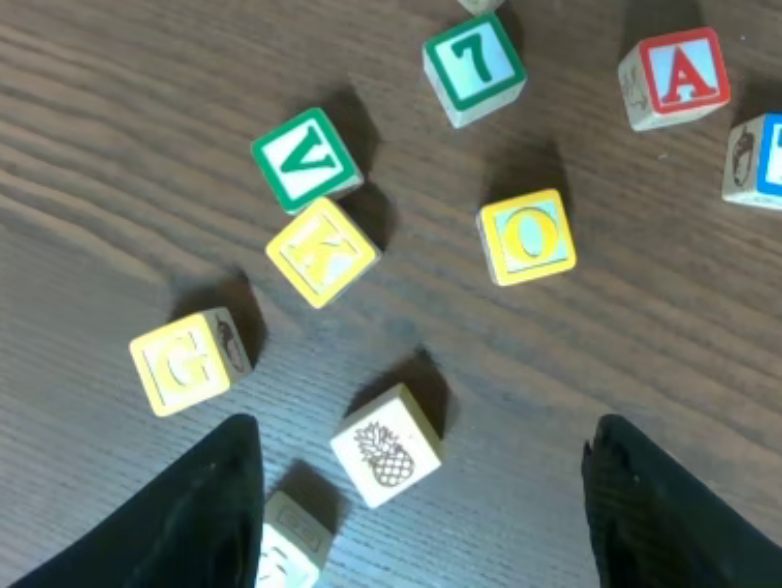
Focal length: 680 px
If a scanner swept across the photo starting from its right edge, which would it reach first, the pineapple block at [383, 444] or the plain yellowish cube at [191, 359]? the pineapple block
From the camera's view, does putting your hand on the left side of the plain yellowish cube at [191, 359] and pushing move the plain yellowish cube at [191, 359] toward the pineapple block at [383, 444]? yes
